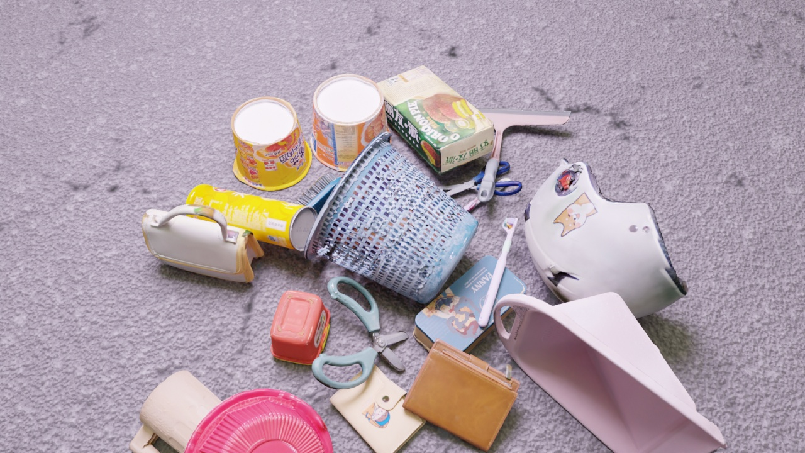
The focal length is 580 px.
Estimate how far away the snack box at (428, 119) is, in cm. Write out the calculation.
Edge pixels: (393, 76), (475, 159)
Real size ~ 20.9 cm
Apparent size = sqrt((475 - 393)**2 + (159 - 76)**2) = 117 px
Distance = focal length * real size / apparent size = 580 * 20.9 / 117 = 103.6 cm
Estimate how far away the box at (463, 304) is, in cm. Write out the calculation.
Edge pixels: (425, 348), (509, 271)
Real size ~ 17.3 cm
Apparent size = sqrt((509 - 425)**2 + (348 - 271)**2) = 114 px
Distance = focal length * real size / apparent size = 580 * 17.3 / 114 = 88.0 cm
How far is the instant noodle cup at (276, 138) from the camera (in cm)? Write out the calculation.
Edge pixels: (271, 96), (271, 191)
Real size ~ 16.3 cm
Apparent size = 191 - 96 = 95 px
Distance = focal length * real size / apparent size = 580 * 16.3 / 95 = 99.5 cm
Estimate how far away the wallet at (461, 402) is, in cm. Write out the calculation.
Edge pixels: (418, 373), (505, 418)
Real size ~ 13.4 cm
Apparent size = sqrt((505 - 418)**2 + (418 - 373)**2) = 98 px
Distance = focal length * real size / apparent size = 580 * 13.4 / 98 = 79.3 cm
